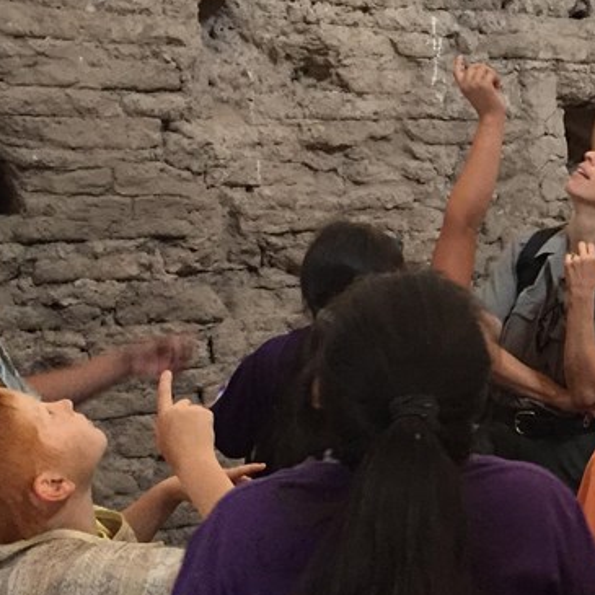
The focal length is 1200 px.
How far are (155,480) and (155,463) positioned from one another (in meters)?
0.05

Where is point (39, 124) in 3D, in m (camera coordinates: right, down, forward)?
(-0.69, -0.46, 3.27)

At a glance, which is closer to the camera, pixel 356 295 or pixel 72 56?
pixel 356 295

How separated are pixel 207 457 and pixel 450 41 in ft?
7.59

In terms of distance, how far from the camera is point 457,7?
3.89 m

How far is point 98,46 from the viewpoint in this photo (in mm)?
3336

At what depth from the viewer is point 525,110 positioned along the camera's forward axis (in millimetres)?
4000

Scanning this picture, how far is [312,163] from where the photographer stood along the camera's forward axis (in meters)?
3.71

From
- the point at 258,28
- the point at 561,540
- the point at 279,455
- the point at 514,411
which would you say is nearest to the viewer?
the point at 561,540

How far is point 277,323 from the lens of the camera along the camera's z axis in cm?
368

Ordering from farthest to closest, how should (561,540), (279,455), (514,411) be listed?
(514,411)
(279,455)
(561,540)

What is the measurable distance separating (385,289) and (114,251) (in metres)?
2.08

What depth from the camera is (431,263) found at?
144 inches

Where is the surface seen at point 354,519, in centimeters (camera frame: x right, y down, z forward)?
(6, 24, 129)

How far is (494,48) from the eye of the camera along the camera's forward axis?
3.95 meters

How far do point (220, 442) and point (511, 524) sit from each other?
4.29 feet

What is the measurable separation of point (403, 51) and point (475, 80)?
46 centimetres

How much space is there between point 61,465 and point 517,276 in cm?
178

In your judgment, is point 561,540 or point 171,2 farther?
point 171,2

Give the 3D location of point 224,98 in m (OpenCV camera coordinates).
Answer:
(-0.22, -0.59, 3.58)

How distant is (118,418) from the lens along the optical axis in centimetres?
340

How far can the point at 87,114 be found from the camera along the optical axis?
131 inches

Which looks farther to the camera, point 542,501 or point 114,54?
point 114,54
